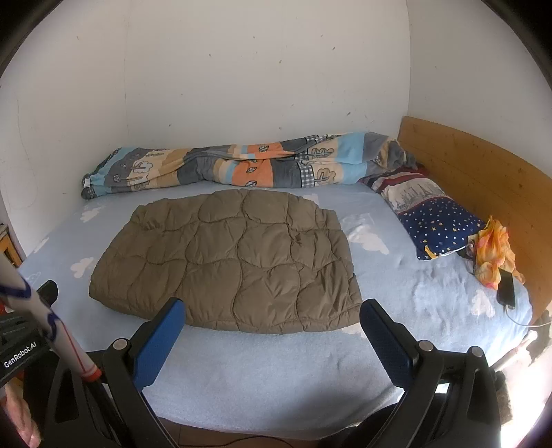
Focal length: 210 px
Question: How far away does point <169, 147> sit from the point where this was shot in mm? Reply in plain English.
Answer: Measured from the camera, point <169, 147> is 1244 millimetres away.

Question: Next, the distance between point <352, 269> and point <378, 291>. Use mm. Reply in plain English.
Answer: A string stretched from point <352, 269> to point <378, 291> would measure 105 millimetres.

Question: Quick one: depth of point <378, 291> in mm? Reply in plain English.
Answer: Point <378, 291> is at a depth of 416 millimetres.

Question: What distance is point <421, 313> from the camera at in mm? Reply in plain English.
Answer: The scene depth at point <421, 313> is 355 millimetres.

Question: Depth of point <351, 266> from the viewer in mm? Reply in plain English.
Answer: Looking through the camera, point <351, 266> is about 380 millimetres away.

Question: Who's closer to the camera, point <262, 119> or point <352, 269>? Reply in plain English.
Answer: Between point <352, 269> and point <262, 119>, the nearer to the camera turns out to be point <352, 269>.

